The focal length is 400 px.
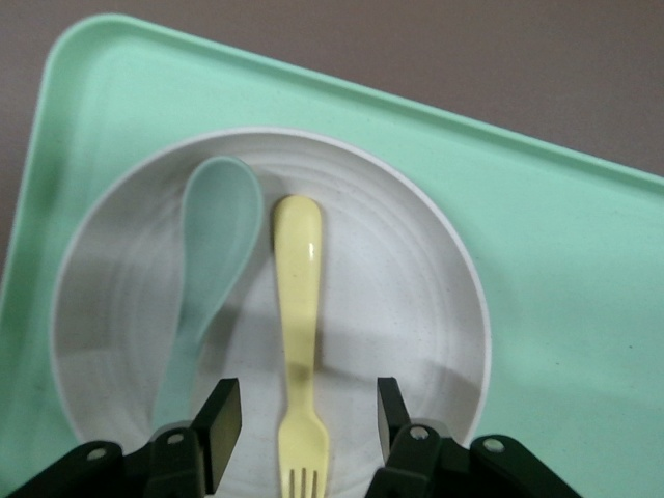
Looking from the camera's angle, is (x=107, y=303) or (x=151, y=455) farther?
(x=107, y=303)

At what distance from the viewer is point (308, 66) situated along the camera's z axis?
0.621 feet

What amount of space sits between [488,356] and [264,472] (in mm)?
129

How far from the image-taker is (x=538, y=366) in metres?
0.196

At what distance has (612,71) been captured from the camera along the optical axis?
0.596 feet

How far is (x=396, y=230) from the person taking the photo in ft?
0.621

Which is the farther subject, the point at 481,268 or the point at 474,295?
the point at 481,268

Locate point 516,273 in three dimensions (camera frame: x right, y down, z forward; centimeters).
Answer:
(8.7, 1.1, 19.1)

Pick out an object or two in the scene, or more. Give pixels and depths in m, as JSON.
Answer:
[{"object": "plate", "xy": [416, 300], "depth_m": 0.193}, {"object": "teal-green spoon", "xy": [208, 279], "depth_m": 0.197}, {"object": "tray", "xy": [561, 239], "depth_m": 0.188}, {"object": "fork", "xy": [298, 322], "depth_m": 0.192}]

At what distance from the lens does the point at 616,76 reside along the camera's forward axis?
0.182m

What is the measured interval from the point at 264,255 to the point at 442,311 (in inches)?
3.52

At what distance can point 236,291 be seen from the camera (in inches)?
7.75

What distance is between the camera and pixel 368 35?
18.6cm

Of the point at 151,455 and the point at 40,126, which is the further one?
the point at 40,126

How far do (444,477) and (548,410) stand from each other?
125 millimetres

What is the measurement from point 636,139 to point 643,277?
6.5 centimetres

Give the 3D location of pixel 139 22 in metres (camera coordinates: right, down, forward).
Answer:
(-0.090, -0.106, 0.184)

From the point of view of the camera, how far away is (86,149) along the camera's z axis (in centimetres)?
19.8
